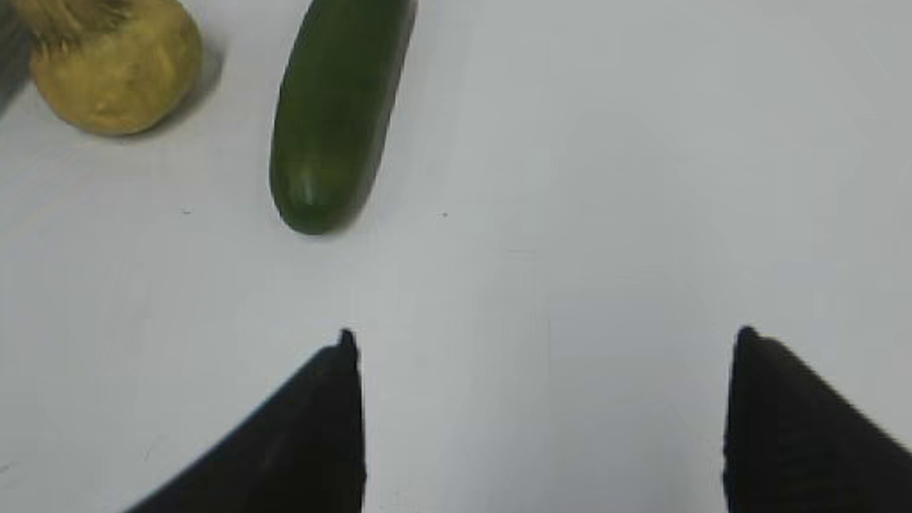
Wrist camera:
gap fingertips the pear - 33.8 centimetres
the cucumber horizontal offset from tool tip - 8.8 centimetres to the left
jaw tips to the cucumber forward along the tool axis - 29.0 centimetres
